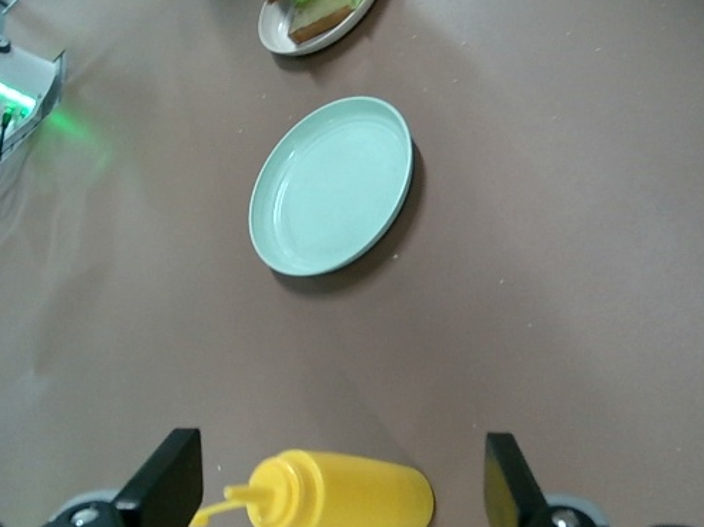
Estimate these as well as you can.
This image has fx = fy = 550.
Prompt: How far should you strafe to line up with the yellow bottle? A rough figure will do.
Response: Left by 0.03 m

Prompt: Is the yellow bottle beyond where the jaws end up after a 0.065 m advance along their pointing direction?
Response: Yes

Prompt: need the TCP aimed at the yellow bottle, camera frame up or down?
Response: Down

